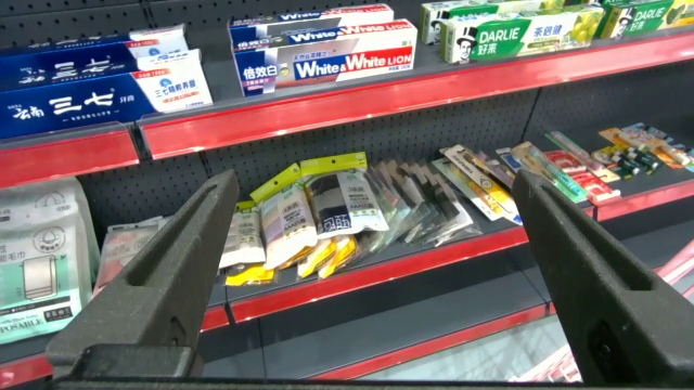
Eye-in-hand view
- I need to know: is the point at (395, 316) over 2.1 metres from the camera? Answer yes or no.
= No
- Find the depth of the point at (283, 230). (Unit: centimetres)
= 73.0
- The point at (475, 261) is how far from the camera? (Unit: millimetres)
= 1123
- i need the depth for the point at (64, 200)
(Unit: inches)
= 27.4
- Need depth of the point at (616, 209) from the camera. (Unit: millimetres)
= 834
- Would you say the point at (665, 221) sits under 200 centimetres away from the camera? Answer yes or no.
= Yes
